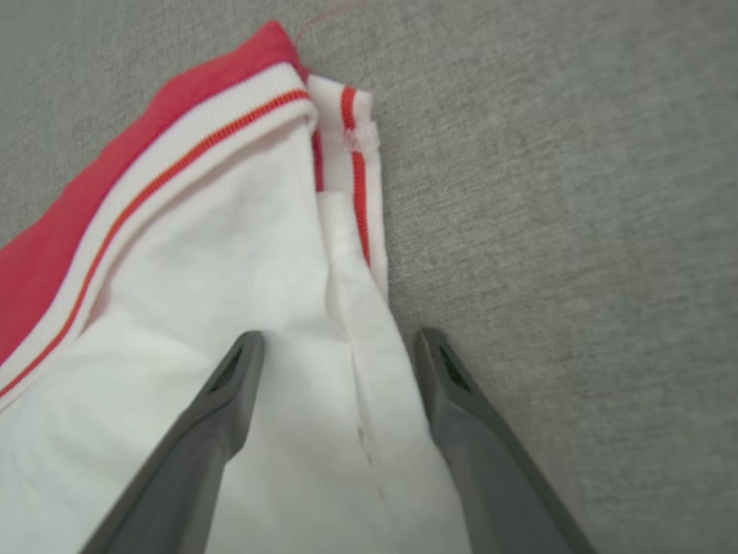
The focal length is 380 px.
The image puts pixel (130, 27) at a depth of 6 inches.
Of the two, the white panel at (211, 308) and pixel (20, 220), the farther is pixel (20, 220).
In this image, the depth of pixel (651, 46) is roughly 3 inches.
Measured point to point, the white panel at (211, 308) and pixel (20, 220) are 5 inches apart.
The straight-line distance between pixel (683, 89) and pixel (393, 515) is 4 inches.
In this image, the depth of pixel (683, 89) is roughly 3 inches.
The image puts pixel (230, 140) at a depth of 3 inches.
